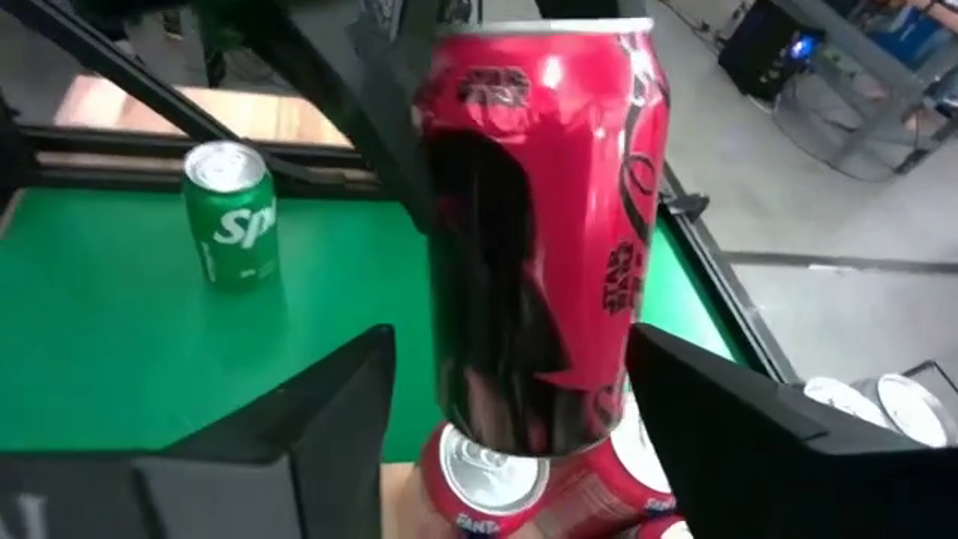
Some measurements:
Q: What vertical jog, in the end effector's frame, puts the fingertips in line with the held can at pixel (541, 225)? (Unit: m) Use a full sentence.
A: The gripper's vertical error to the held can at pixel (541, 225), expressed in its own frame, is 0.026 m up.
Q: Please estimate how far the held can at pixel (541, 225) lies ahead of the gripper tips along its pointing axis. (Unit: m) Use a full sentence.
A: Ignoring sideways offset, the held can at pixel (541, 225) is ahead of the fingertips along the gripper's pointing direction by 0.009 m.
